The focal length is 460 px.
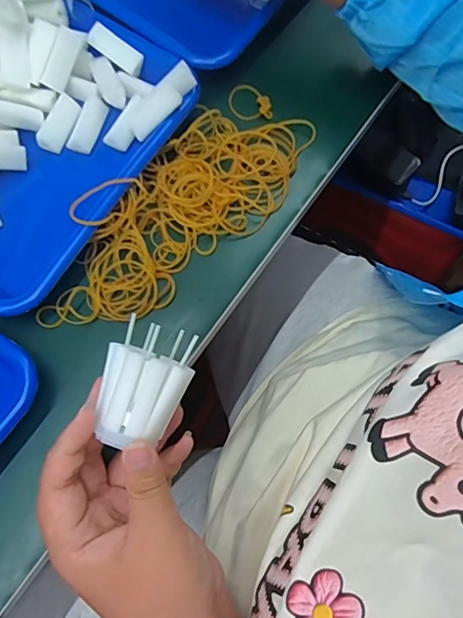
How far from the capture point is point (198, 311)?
35.7 centimetres

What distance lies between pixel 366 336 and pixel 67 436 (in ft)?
0.98

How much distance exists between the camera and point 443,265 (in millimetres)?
737

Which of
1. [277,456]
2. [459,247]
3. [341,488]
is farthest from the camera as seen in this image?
[459,247]

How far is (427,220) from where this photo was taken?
25.97 inches

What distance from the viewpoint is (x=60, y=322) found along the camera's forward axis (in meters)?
0.34

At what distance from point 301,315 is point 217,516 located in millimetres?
239

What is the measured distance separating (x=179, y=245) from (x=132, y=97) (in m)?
0.13

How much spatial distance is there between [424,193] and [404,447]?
0.58 metres

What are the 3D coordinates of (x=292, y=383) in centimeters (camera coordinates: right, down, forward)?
(5.4, 6.6, 40.1)

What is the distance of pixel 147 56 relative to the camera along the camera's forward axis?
0.39 m

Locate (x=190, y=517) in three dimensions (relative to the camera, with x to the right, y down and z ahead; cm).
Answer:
(-3.8, 19.4, 41.6)

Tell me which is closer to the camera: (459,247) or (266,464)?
(266,464)

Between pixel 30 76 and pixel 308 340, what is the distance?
34.0 centimetres

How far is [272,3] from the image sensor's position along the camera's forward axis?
1.359 ft

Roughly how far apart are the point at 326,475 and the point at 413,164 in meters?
0.52

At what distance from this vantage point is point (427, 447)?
20.7 centimetres

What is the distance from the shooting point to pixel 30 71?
0.37 m

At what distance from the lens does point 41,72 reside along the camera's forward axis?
37.4cm

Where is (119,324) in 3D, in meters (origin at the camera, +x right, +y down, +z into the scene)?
(-0.084, 0.012, 0.345)

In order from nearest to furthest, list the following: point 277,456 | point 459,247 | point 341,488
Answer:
point 341,488, point 277,456, point 459,247

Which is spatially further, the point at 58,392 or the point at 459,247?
the point at 459,247

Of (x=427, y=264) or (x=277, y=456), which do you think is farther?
(x=427, y=264)
